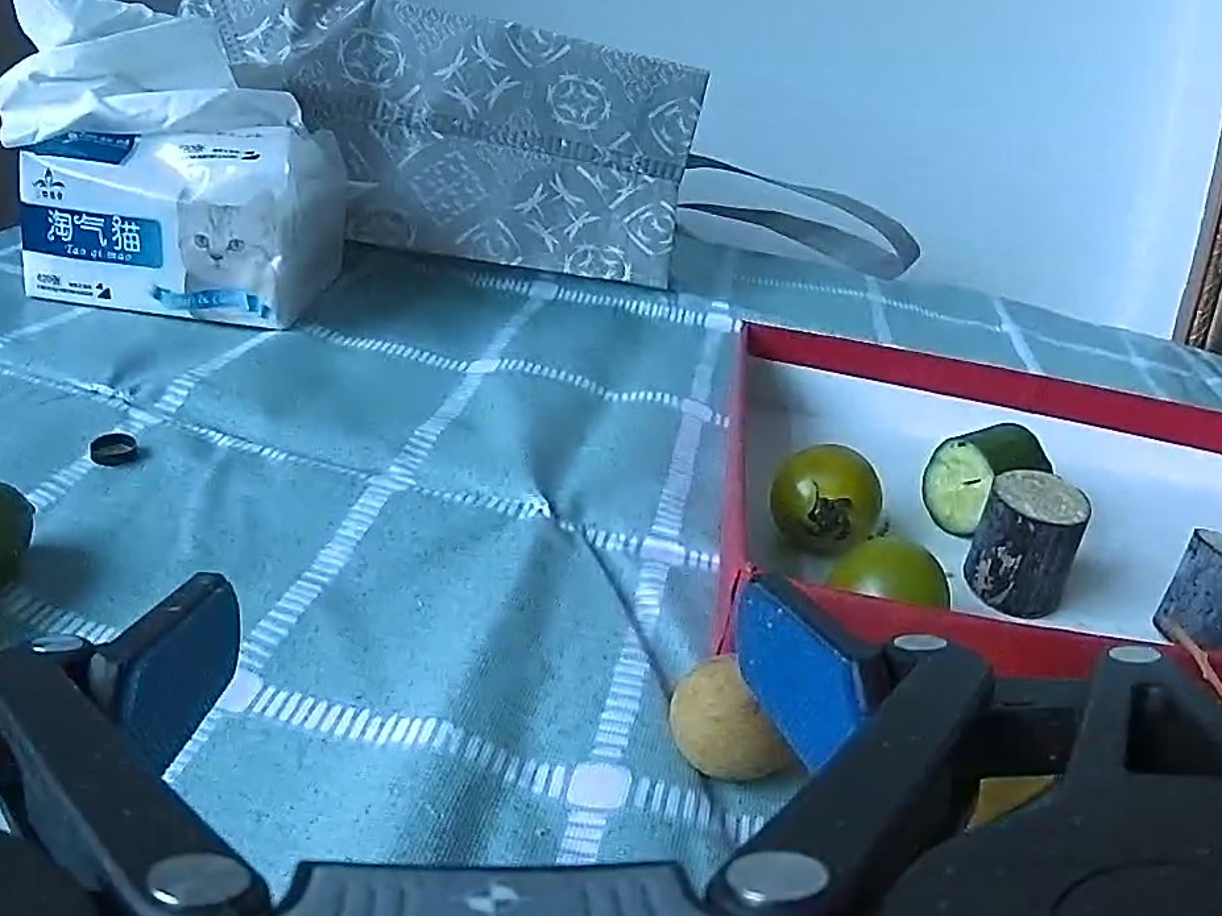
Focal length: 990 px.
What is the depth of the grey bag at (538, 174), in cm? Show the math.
Real size ≈ 11.8 cm
Edges: (518, 264), (570, 38)
Size in the image = √((570 - 518)² + (264 - 38)²) = 232 px
Distance = focal length × real size / size in the image = 990 × 11.8 / 232 = 50.4 cm
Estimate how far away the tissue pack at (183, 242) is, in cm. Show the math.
Real size ≈ 7.8 cm
Edges: (181, 135), (185, 317)
Size in the image = √((185 - 181)² + (317 - 135)²) = 182 px
Distance = focal length × real size / size in the image = 990 × 7.8 / 182 = 42.4 cm
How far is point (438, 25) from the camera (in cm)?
48.9
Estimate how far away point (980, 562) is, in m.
0.271
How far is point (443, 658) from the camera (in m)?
0.233
